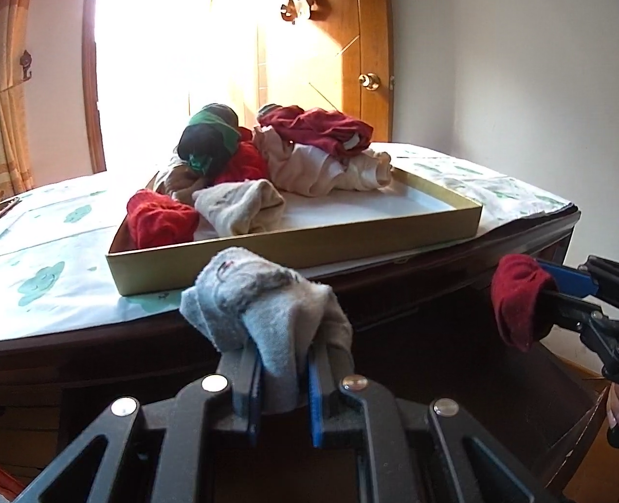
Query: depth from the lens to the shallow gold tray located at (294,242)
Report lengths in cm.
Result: roughly 18.2 centimeters
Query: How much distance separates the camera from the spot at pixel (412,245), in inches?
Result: roughly 8.6 inches
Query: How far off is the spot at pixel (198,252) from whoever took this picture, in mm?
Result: roughly 163 millimeters
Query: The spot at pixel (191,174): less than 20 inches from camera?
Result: yes
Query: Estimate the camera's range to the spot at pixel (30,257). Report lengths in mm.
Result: roughly 195 millimeters
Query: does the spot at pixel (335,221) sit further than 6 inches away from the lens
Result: yes
